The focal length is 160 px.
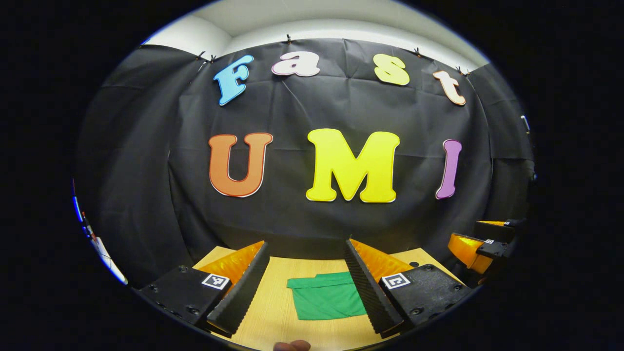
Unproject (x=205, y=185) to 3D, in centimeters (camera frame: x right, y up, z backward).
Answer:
(-45.9, -4.1, -57.1)

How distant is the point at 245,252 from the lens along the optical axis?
11.1 cm

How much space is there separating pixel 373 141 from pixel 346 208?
0.30 m

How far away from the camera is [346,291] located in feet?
1.26

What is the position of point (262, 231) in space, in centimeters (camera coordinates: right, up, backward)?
(-20.0, -25.0, -58.3)

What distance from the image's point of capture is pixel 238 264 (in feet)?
0.29

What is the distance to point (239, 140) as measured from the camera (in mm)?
553

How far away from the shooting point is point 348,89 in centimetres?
49.5

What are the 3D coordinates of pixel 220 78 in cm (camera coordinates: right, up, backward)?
(-44.2, 55.0, -51.4)

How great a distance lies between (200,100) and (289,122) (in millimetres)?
489

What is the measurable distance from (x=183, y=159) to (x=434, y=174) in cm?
110.5

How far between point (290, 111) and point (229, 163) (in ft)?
1.08

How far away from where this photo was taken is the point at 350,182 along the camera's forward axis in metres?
0.54

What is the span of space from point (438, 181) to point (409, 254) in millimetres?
429

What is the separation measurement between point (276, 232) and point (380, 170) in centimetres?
48.7

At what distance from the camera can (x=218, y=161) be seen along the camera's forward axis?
0.56 meters

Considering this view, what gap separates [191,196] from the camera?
21.88 inches

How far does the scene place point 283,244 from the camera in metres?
0.59
